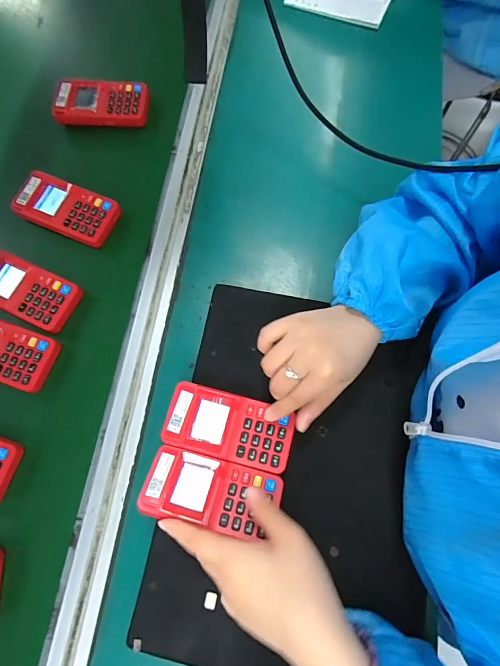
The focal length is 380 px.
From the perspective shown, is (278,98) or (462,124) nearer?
(278,98)

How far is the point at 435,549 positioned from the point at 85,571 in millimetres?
308

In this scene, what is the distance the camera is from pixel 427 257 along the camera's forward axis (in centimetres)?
32.9

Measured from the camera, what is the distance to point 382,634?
0.28 meters

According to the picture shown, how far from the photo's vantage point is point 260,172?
478mm

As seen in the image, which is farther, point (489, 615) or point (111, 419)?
point (111, 419)

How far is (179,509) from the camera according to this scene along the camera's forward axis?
0.33 meters

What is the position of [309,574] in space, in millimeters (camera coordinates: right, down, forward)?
(42, 171, 265)

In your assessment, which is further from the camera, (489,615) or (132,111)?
(132,111)

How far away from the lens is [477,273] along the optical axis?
0.37 m

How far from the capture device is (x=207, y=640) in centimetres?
32.2

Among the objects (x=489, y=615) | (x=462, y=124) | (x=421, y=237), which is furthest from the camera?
(x=462, y=124)

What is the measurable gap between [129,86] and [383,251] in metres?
0.42

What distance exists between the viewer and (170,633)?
1.072 ft

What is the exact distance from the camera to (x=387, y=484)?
1.169 feet

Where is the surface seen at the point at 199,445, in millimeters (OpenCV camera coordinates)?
(-47, 106, 354)

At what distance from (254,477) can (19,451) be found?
9.51 inches

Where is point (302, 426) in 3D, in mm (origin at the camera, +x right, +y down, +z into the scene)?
(47, 84, 339)

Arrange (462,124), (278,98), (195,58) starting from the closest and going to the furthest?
1. (195,58)
2. (278,98)
3. (462,124)

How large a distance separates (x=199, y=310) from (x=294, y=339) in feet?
0.47

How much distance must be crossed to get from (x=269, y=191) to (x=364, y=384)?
0.26 meters

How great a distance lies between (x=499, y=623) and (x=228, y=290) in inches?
13.46

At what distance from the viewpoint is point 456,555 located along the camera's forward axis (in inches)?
10.02
